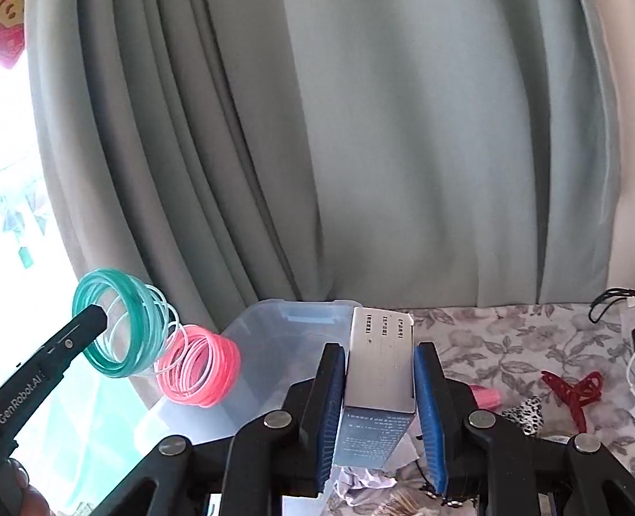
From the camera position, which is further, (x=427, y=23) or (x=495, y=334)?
(x=495, y=334)

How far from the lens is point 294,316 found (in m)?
0.52

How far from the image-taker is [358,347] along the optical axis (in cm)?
12.0

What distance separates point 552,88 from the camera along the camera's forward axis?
32.7cm

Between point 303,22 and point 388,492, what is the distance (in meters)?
0.64

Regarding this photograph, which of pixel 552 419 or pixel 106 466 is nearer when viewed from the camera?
pixel 552 419

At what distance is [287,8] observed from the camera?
16.61 inches

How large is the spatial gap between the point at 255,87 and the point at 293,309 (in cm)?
36.4

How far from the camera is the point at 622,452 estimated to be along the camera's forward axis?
9.58 inches

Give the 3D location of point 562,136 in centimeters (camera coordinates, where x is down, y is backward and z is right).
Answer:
(-16.0, -35.2, 30.9)

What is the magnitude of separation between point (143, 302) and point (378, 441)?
0.464 feet

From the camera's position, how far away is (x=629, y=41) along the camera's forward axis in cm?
26.2

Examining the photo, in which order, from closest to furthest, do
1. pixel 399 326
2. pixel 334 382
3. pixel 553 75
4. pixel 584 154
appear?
pixel 334 382 → pixel 399 326 → pixel 553 75 → pixel 584 154

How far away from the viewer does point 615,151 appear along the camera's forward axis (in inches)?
12.16

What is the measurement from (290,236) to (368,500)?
0.48 m

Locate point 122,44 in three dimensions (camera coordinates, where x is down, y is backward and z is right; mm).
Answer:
(-308, -389, -303)

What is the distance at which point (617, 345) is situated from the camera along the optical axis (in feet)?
1.24

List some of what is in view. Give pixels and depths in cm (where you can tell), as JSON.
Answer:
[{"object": "silver-grey carton", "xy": [380, 371], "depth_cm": 11.4}, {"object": "floral cloth", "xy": [511, 337], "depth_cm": 50.1}, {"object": "bin", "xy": [283, 343], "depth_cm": 56.2}, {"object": "pink clip", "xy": [482, 396]}]
